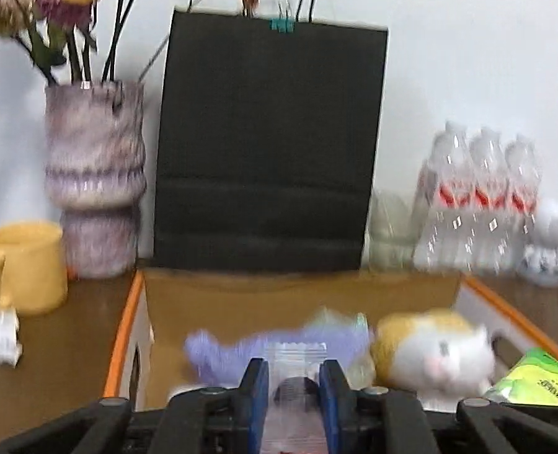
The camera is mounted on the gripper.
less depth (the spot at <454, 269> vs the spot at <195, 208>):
spot at <195, 208>
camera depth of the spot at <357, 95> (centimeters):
51.7
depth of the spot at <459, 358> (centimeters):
30.4
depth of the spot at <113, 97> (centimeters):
49.2
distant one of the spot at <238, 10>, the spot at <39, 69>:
spot at <238, 10>
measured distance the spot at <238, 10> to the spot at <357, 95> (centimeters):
18.7
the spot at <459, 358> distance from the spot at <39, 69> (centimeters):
51.7
